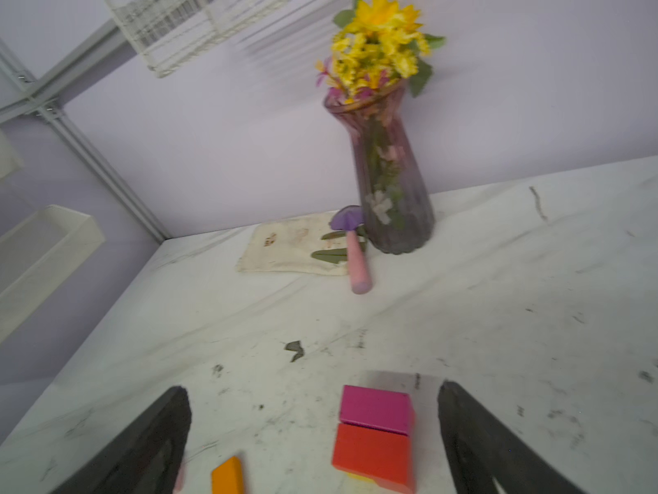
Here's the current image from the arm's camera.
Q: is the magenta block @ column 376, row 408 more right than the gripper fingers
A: Yes.
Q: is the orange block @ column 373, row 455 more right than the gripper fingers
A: Yes.
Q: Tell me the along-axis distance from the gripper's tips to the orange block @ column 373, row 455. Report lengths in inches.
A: Measured along the approach axis, the fingertips are short of the orange block @ column 373, row 455 by 2.5 in.
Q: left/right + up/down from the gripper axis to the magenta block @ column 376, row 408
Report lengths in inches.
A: The in-plane displacement from the gripper axis to the magenta block @ column 376, row 408 amounts to 2.4 in to the right and 5.7 in down.
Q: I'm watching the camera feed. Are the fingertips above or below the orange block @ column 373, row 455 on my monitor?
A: In the camera image, the fingertips are above the orange block @ column 373, row 455.
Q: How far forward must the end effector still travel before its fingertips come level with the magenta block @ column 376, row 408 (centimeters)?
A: Ignoring sideways offset, the magenta block @ column 376, row 408 is ahead of the fingertips along the tool axis by 9.1 cm.
